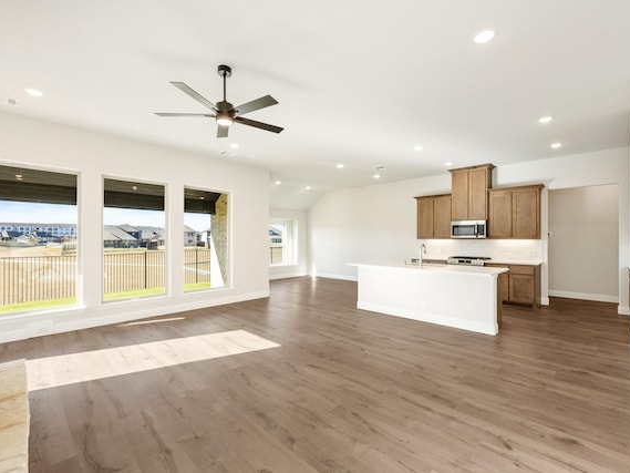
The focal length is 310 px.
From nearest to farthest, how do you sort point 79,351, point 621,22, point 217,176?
point 621,22
point 79,351
point 217,176

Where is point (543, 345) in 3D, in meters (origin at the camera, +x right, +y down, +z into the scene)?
(2.95, 1.40, 4.03)

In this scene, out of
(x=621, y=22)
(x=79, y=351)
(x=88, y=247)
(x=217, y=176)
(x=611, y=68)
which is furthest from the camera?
(x=217, y=176)

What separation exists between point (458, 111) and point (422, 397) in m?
3.38

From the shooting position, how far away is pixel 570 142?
527 centimetres

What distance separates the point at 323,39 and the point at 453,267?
403 cm

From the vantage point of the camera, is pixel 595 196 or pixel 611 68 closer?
pixel 611 68

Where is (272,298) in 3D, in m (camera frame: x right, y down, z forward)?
(-0.96, 1.41, 7.14)

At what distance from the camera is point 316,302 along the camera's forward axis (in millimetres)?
6672

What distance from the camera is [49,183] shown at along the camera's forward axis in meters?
4.74

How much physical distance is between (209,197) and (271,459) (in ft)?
18.2

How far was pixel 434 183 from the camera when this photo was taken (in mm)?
8155

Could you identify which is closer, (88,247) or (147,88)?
(147,88)

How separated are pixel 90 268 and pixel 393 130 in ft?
16.7

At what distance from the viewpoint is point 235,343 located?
13.6ft

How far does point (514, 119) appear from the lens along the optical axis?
13.9 ft

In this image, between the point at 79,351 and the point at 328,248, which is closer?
the point at 79,351

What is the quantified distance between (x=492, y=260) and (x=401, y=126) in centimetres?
395

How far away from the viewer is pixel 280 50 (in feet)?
8.92

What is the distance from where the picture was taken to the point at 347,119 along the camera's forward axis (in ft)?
14.0

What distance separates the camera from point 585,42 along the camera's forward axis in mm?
2588

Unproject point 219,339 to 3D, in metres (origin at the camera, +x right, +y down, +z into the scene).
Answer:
(-1.31, 1.42, 4.32)

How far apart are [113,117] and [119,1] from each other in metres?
2.51
